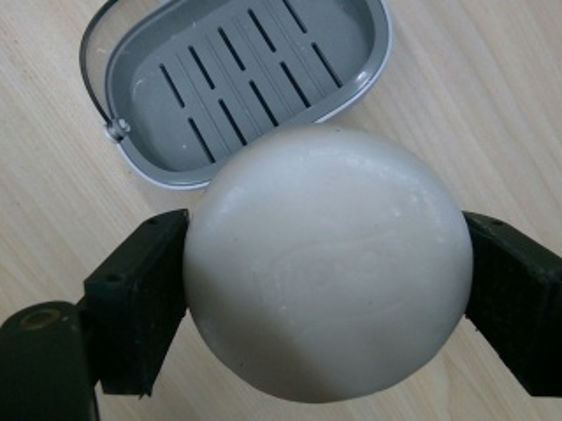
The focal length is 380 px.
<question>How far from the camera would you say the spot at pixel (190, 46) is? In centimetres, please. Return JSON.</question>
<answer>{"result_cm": 19.5}</answer>
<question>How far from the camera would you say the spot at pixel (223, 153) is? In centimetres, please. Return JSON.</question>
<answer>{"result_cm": 19.9}</answer>
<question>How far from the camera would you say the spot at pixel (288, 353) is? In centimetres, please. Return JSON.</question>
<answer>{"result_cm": 7.4}</answer>
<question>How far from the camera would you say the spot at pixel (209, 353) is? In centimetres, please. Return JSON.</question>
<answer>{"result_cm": 23.3}</answer>
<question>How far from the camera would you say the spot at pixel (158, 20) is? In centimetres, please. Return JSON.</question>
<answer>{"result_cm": 18.7}</answer>
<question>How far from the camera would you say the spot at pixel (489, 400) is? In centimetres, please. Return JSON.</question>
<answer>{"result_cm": 23.8}</answer>
